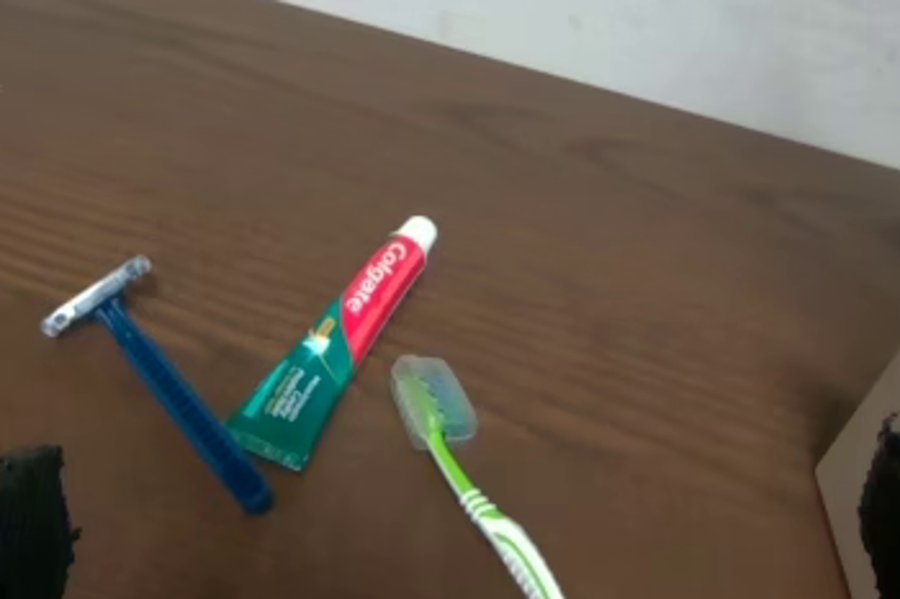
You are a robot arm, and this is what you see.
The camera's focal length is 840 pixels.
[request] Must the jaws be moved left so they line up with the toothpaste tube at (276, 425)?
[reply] Yes.
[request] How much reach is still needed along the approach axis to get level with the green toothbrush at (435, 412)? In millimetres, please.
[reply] I'd say 170 mm.
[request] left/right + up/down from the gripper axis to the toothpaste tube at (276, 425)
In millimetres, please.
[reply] Shift 61 mm to the left and 131 mm down.
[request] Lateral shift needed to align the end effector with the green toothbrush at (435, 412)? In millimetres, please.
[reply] My estimate is 5 mm to the left.
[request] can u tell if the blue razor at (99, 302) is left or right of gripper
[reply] My answer: left.
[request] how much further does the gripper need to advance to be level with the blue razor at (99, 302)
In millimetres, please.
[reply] Approx. 198 mm.
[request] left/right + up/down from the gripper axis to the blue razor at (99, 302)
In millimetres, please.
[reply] The sideways and vertical offset from the gripper's axis to the blue razor at (99, 302) is 136 mm to the left and 110 mm down.
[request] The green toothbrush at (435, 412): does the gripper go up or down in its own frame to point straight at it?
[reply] The gripper should go down.
